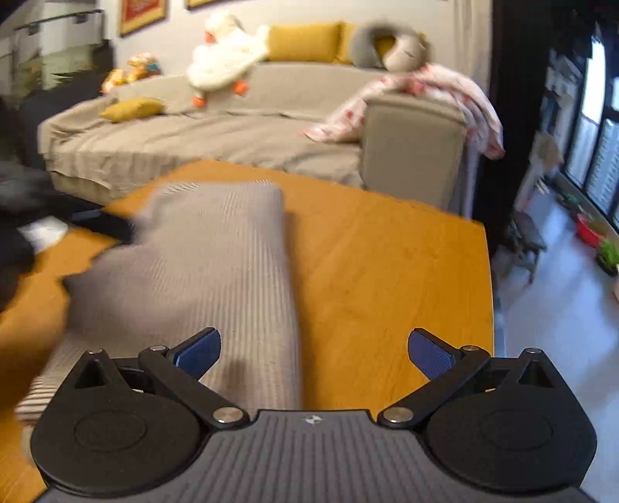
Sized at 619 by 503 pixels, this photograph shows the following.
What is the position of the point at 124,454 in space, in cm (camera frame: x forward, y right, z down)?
(3.7, -3.6, 3.7)

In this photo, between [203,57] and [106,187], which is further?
[203,57]

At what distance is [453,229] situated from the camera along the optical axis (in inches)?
14.05

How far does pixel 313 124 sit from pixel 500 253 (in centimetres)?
109.6

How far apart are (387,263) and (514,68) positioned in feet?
3.322

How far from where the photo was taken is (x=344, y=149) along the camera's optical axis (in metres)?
0.797

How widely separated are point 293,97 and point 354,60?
1.115 ft

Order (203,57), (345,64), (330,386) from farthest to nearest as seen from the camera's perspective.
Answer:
(203,57), (345,64), (330,386)

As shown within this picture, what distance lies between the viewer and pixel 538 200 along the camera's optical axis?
2006 millimetres

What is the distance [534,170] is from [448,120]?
980mm

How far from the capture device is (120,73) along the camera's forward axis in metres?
1.581

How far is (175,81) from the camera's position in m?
1.353

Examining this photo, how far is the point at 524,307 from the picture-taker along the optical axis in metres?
0.992

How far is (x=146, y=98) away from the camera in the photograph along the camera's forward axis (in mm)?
1328

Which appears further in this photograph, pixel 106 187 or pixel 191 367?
pixel 106 187

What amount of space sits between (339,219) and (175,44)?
2059 mm

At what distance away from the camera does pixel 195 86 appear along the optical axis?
1279mm

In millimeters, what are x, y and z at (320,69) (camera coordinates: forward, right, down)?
(1100, 30, -876)

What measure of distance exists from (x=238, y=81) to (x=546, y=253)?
6.547 ft

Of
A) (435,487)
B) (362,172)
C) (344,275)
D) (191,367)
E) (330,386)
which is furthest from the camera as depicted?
(362,172)

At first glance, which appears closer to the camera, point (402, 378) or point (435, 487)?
point (435, 487)

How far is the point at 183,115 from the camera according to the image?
1.334 meters

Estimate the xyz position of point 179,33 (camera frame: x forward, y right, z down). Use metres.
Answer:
(1.347, -0.921, -1.576)
